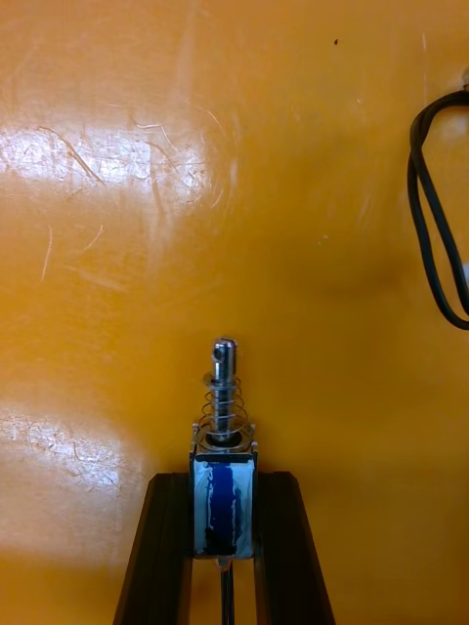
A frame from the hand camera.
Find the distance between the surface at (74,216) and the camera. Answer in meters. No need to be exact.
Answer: It's 0.09 m away.
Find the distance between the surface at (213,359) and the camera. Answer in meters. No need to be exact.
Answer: It's 0.09 m away.
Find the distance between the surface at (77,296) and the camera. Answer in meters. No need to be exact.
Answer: It's 0.09 m away.
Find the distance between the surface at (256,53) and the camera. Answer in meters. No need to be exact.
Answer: It's 0.08 m away.
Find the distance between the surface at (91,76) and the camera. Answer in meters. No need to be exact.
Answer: It's 0.08 m away.
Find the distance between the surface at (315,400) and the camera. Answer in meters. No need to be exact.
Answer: It's 0.10 m away.
